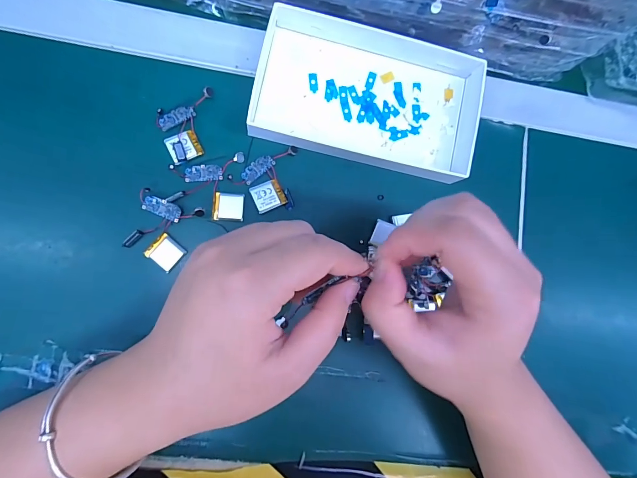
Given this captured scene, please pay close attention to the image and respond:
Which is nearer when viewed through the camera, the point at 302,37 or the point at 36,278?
the point at 36,278

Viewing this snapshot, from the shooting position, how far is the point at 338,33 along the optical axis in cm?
27.1

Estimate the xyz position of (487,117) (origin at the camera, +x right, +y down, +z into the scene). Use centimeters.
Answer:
(14.8, -10.9, 31.1)

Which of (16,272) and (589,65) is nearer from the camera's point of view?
(16,272)

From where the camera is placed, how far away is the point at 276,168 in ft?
0.887

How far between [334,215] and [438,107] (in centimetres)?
13.0

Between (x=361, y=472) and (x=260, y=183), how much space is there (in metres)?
0.230

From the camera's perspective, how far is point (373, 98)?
0.287m

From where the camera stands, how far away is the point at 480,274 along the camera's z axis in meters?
0.151

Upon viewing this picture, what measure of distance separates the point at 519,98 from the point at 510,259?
0.232 m

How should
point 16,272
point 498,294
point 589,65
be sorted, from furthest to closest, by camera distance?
point 589,65, point 16,272, point 498,294

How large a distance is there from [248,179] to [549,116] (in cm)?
27.7

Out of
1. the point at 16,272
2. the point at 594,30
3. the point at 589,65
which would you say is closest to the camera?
the point at 16,272

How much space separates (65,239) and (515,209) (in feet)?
1.188

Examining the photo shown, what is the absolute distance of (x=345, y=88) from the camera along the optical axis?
0.283 metres

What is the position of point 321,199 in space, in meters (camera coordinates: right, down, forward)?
(0.002, -0.033, 0.278)

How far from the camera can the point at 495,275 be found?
0.496ft

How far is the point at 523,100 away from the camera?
1.051 ft

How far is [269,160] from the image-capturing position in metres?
0.270

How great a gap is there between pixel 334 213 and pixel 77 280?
195 millimetres

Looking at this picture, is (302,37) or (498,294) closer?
(498,294)

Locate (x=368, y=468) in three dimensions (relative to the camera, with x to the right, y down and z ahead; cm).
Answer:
(3.7, 16.9, 27.1)

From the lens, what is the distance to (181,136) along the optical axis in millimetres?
255
